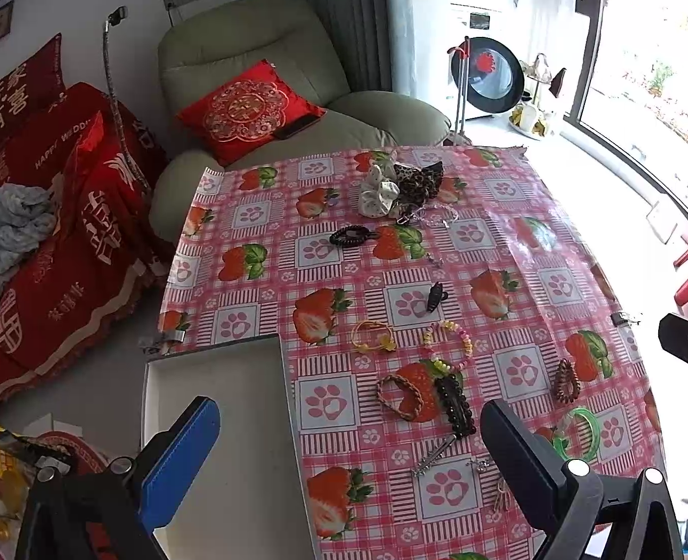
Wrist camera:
please estimate depth for the point at <91, 361>
(Unit: cm) Number only.
99.6

Verify: the point at <229, 229> has smaller depth from the camera than the point at <147, 127>.
Yes

Give the depth of the point at <404, 226> relative to the camera. (Unit: cm) Number only.
51.1

Give the depth of the point at <375, 461> relative to the camera. (Unit: cm) Number only.
30.3

